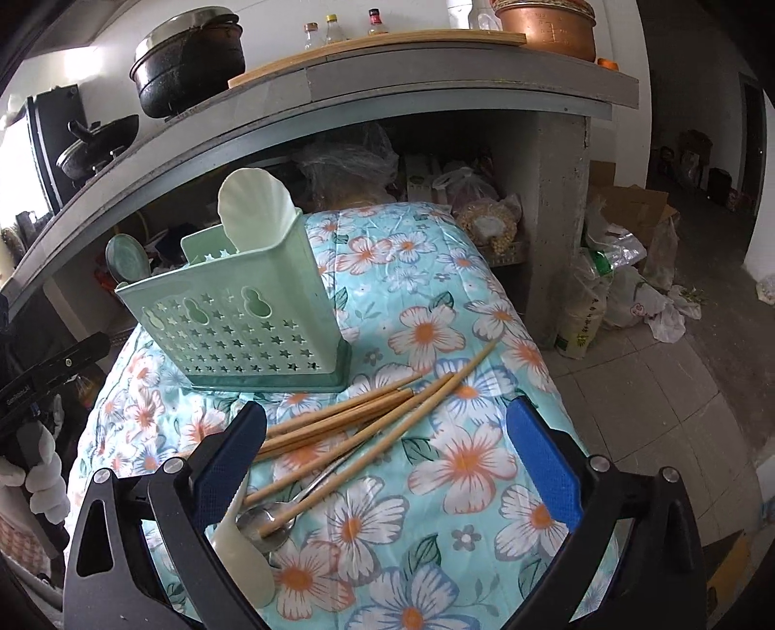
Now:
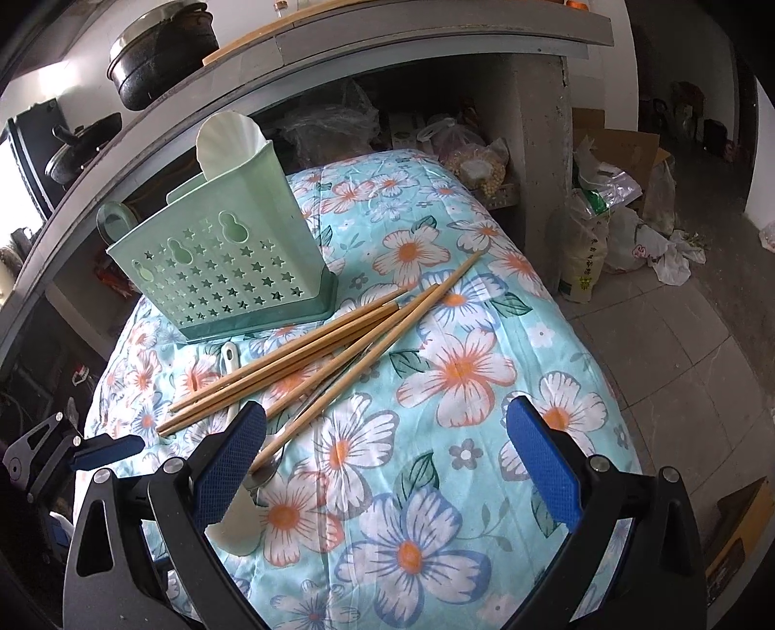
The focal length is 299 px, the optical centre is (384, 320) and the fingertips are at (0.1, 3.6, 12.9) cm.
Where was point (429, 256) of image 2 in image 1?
[445, 341]
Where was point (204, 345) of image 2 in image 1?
[212, 397]
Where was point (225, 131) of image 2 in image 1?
[251, 189]
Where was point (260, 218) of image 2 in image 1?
[285, 299]
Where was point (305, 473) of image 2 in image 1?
[318, 543]
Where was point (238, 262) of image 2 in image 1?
[257, 333]
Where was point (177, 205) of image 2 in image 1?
[198, 270]
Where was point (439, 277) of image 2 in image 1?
[454, 366]
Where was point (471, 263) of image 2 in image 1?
[485, 353]
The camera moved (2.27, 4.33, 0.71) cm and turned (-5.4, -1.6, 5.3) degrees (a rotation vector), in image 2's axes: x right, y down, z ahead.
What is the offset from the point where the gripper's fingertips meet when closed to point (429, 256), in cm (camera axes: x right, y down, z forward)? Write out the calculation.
Same point in image 1: (445, 341)
Lens distortion: small
Corrected for the turn = (445, 341) rotated by (5.4, 1.6, -5.3) degrees = (454, 307)
Disparity in y = 307 - 256 = 51 px
Pixels from centre = 307 - 320 = -13 px
Depth = (focal length · move down - pixels from centre · move ahead) / disparity = (299 · 4.33 - (-13) · 0.71) / 51 = (1294.67 - (-9.23)) / 51 = 1303.9 / 51 = 25.6 cm
Right of the camera ≈ 4.0 cm
Down from the camera ≈ -5.5 cm
From the fingertips = (right, down, depth) - fingertips = (4.0, -5.5, 25.6) - (0.1, 3.6, 12.9) = (3.9, -9.1, 12.7) cm
Between the fingers? no
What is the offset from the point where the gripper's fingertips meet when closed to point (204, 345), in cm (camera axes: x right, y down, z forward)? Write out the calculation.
Same point in image 1: (212, 397)
Lens distortion: too large to triangulate
Estimated depth ≈ 26.0 cm
Right of the camera ≈ -18.1 cm
Down from the camera ≈ 2.5 cm
From the fingertips = (right, down, depth) - fingertips = (-18.1, 2.5, 26.0) - (0.1, 3.6, 12.9) = (-18.2, -1.1, 13.1) cm
Between the fingers? no
